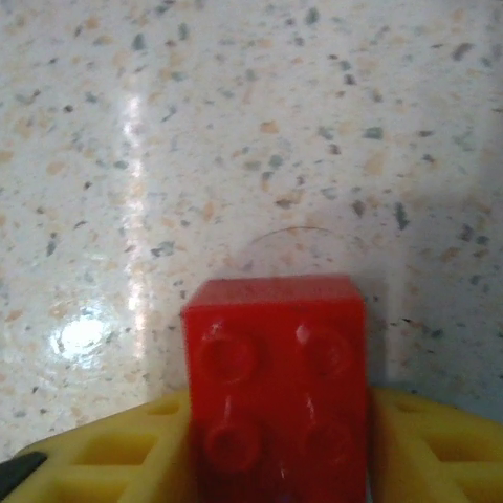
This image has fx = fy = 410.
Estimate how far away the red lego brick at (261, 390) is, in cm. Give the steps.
Physical size ≈ 3.1 cm
Edges: (191, 393), (366, 388)
Size in the image = √((366 - 191)² + (393 - 388)²) = 175 px
Distance = focal length × physical size / size in the image = 410 × 3.1 / 175 = 7.3 cm
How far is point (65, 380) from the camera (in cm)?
9.3
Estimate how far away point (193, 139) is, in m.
0.083
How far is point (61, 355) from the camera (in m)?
0.092
